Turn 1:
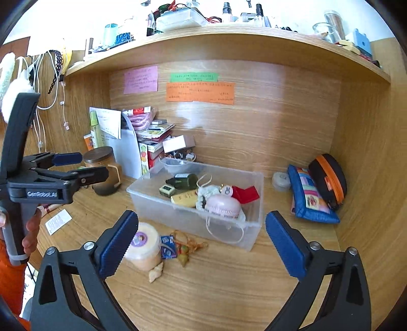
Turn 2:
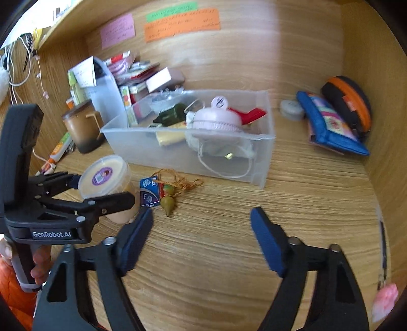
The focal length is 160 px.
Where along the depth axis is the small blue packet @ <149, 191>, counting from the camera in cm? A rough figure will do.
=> 20 centimetres.
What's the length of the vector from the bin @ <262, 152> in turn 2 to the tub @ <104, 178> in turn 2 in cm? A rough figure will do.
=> 17 centimetres.
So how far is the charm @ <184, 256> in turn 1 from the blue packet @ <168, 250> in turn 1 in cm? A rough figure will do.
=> 3 centimetres.
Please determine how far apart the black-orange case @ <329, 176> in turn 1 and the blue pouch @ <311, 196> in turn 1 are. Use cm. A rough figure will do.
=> 7 centimetres.
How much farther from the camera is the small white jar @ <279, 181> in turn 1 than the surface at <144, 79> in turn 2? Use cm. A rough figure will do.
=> 8 centimetres.
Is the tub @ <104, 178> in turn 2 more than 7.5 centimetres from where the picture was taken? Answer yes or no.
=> Yes.
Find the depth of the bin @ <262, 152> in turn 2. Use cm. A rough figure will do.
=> 15 centimetres.
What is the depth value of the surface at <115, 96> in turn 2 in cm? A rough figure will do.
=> 32 centimetres.
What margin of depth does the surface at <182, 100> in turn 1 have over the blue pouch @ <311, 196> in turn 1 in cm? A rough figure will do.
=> 15 centimetres.
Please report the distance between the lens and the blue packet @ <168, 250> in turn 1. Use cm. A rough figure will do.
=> 25 centimetres.
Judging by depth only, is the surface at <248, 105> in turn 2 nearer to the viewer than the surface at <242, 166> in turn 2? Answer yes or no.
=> No.
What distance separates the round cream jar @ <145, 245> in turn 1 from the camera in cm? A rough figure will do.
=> 19 centimetres.
